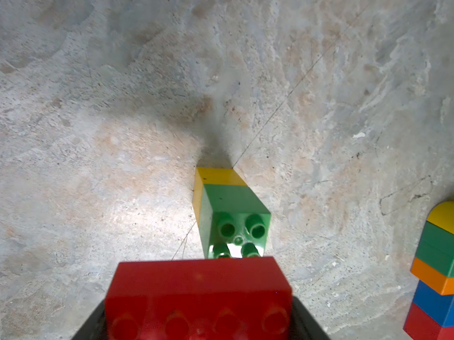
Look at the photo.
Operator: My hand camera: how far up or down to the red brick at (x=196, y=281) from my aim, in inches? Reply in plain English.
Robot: Around 0.6 inches up, I think.
